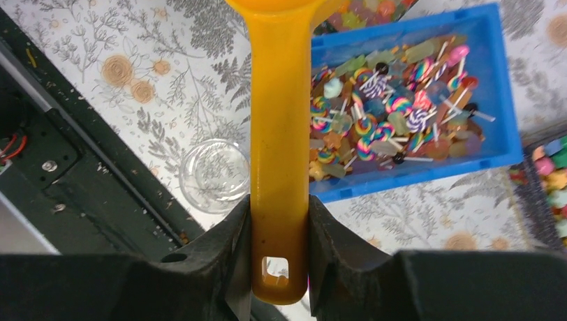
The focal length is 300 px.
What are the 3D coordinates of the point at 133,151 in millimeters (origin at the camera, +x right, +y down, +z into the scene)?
(-193, -11, 386)

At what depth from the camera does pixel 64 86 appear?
38.5cm

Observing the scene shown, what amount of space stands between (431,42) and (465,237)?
26.1 cm

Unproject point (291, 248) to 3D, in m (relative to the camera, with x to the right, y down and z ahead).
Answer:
(0.003, 0.033, 0.113)

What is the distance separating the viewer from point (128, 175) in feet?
1.303

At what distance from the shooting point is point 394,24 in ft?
0.909

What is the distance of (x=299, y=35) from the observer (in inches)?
4.32

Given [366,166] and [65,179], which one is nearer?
[366,166]

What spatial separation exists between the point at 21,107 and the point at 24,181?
0.306 feet

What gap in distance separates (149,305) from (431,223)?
42.7 cm

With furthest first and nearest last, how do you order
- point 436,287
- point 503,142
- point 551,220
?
point 551,220
point 503,142
point 436,287

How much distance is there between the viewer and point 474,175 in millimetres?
399

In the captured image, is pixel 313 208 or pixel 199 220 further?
pixel 199 220

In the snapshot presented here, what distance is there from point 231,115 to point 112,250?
23.4 centimetres

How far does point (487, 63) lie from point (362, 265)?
1.014 feet

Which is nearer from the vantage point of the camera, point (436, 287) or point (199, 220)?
point (436, 287)

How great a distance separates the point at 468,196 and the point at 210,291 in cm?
43.3

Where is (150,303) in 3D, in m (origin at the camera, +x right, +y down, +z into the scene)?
(-0.016, 0.018, 0.037)

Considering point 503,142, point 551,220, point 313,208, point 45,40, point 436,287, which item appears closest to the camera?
point 436,287

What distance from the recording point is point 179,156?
0.388 metres

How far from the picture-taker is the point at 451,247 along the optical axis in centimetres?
40.2

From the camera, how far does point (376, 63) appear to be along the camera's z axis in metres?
0.331

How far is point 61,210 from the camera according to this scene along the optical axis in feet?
1.252
